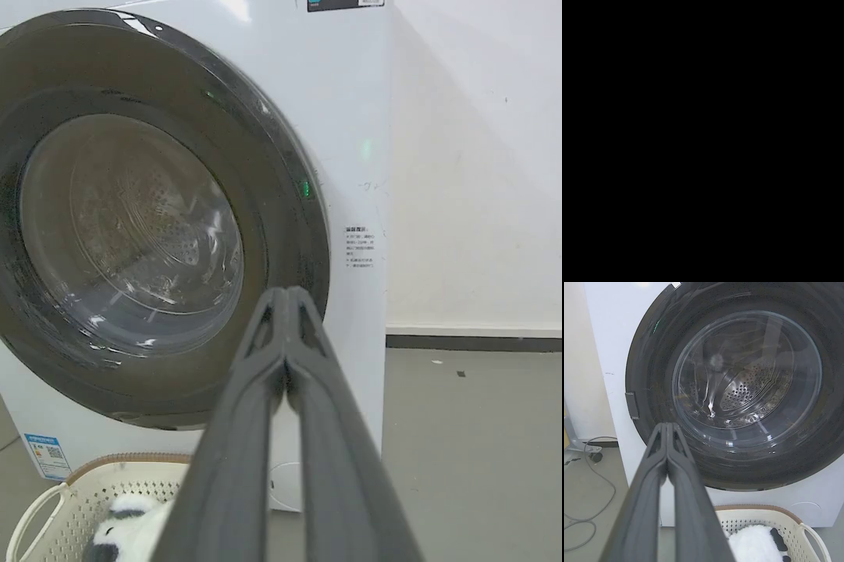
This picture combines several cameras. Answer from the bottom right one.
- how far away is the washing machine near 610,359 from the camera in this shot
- 37.6 centimetres
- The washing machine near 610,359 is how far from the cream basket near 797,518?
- 58.3 centimetres
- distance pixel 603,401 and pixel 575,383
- 17.4 centimetres
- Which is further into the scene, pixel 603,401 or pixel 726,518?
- pixel 603,401
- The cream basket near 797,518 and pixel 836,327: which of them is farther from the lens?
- the cream basket near 797,518
